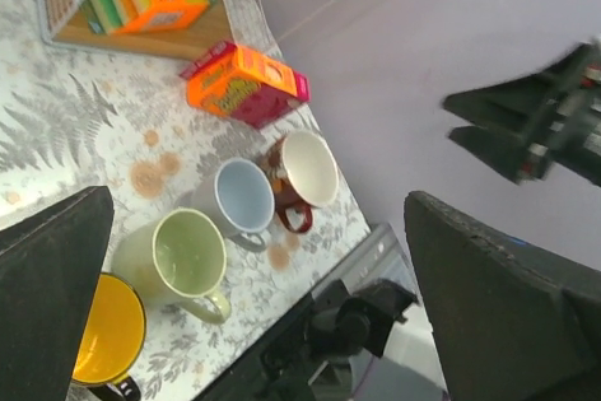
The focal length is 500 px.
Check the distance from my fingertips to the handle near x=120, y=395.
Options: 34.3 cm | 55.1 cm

34.3 cm

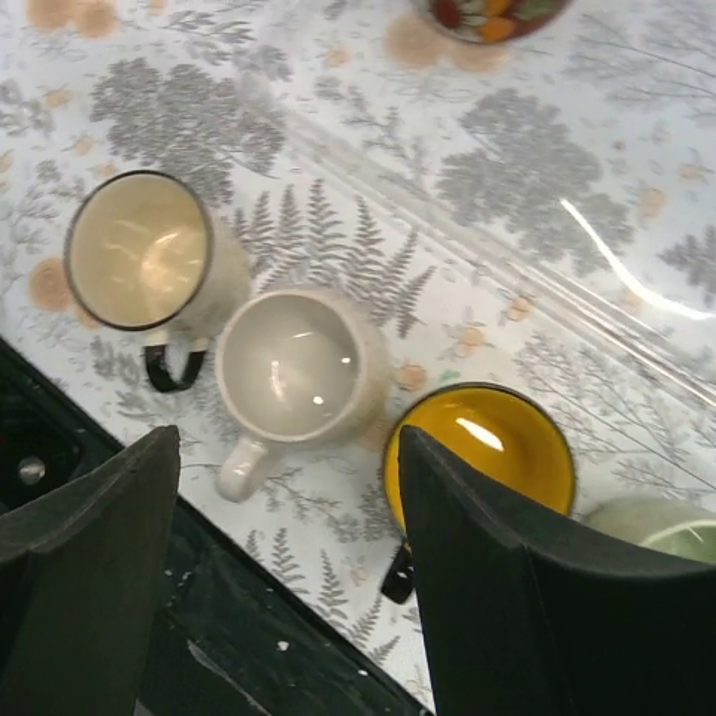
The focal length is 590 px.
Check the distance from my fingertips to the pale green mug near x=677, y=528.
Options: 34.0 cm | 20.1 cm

20.1 cm

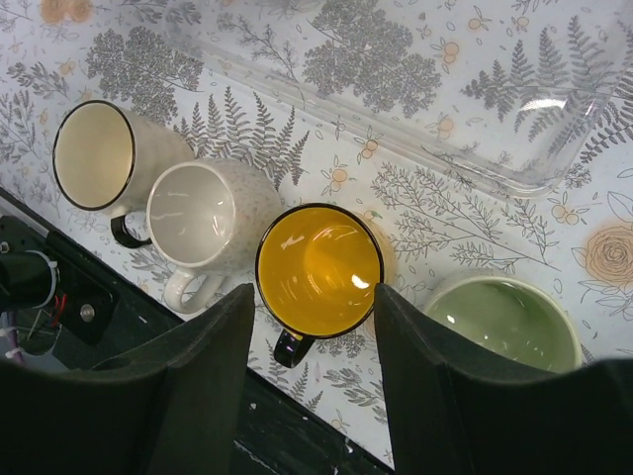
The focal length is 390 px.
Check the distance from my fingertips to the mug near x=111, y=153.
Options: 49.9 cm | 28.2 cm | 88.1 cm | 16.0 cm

28.2 cm

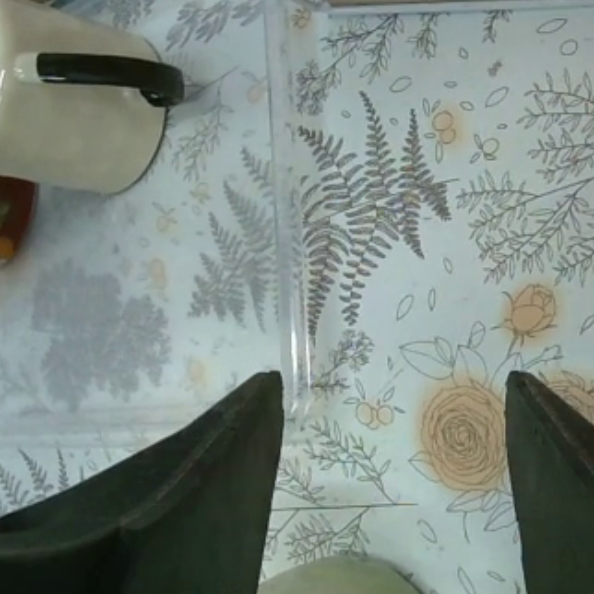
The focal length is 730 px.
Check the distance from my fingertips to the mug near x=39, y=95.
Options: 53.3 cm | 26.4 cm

26.4 cm

